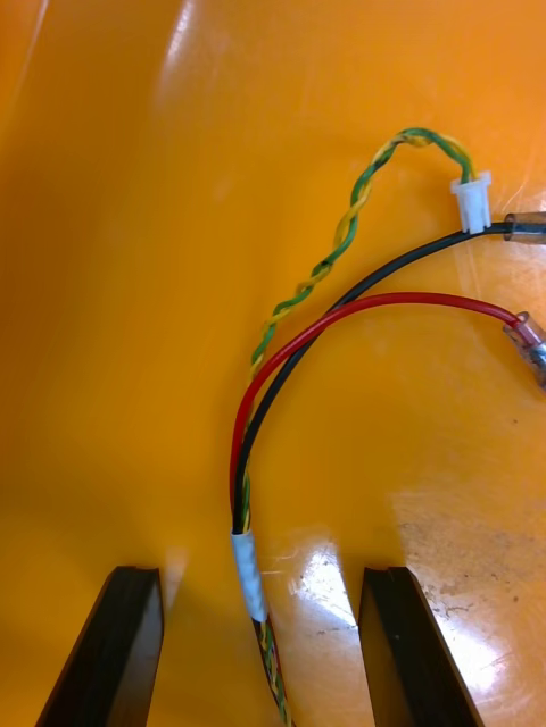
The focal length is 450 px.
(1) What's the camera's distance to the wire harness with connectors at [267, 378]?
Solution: The camera is 8.6 centimeters from the wire harness with connectors at [267, 378].
